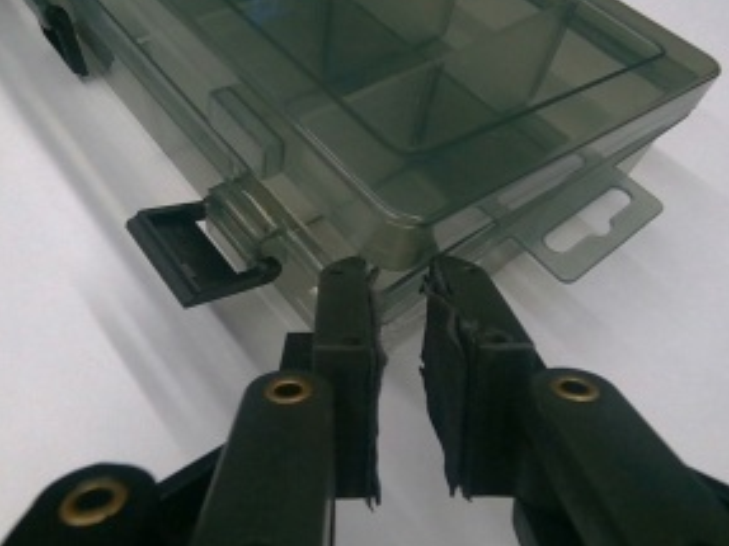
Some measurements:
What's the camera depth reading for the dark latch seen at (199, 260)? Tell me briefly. About 0.124 metres from the camera.
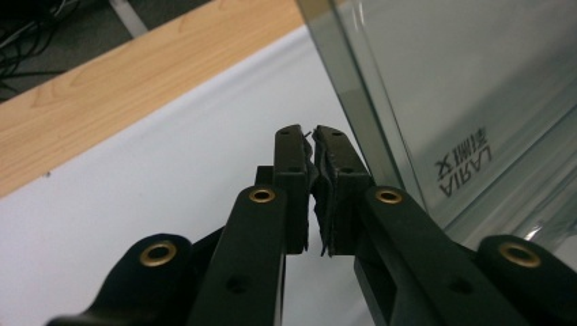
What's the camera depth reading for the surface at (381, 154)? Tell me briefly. About 0.107 metres from the camera.
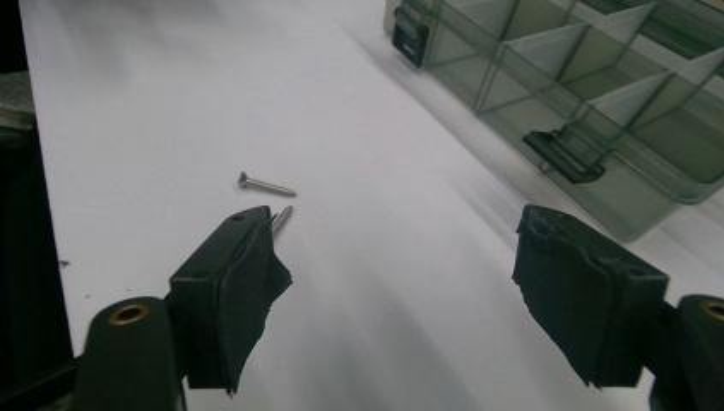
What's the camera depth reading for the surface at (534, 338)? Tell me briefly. About 0.132 metres from the camera.
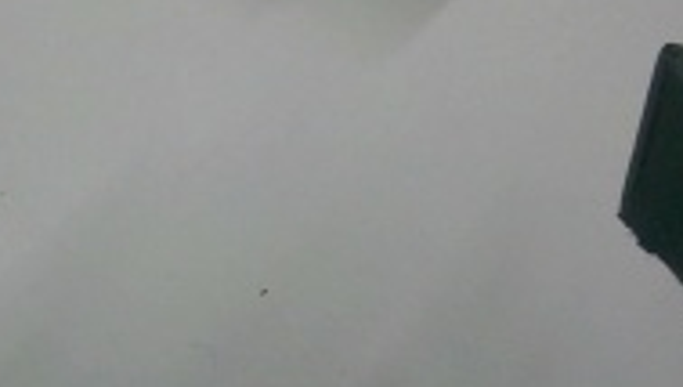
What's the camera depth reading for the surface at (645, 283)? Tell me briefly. About 0.165 metres from the camera.
